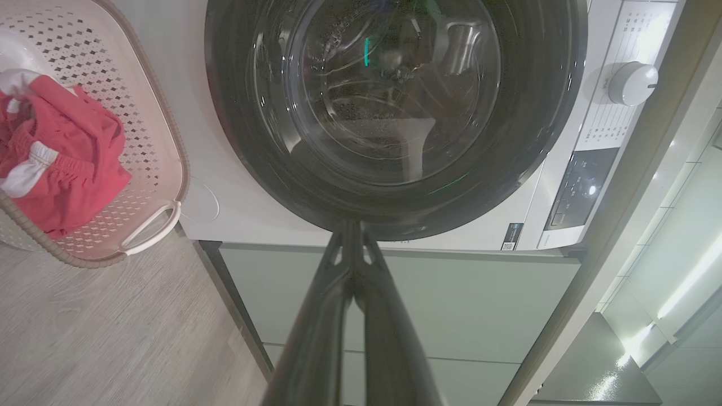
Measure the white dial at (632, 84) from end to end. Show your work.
Actual size ≈ 5.6 cm
Edges: (627, 105), (638, 62)
Apparent size = sqrt((638 - 627)^2 + (105 - 62)^2) = 44 px
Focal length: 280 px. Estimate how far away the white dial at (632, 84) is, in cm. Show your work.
Distance = focal length * actual size / apparent size = 280 * 5.6 / 44 = 35.6 cm
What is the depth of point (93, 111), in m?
0.34
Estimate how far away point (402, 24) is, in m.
0.38
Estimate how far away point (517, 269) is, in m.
0.58
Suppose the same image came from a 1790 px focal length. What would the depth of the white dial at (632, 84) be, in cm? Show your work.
Distance = focal length * actual size / apparent size = 1790 * 5.6 / 44 = 227.8 cm
